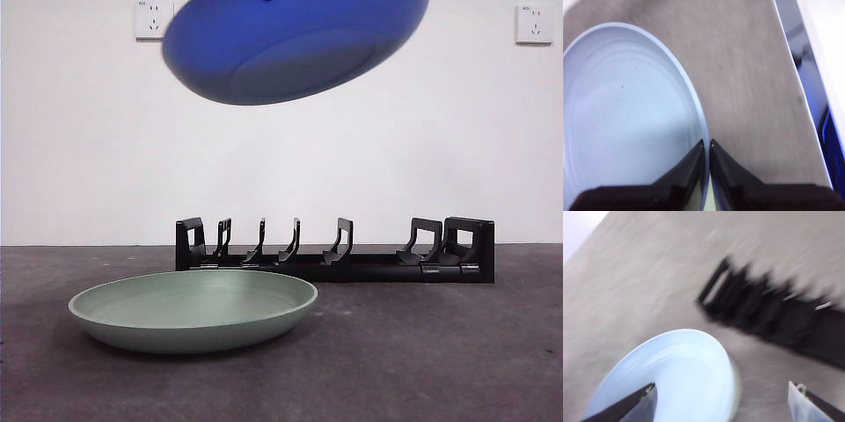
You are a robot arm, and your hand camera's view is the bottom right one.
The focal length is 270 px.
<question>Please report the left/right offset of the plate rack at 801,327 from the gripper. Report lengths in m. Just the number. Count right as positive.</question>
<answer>0.134</answer>
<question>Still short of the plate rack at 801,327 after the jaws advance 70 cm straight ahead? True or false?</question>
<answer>False</answer>
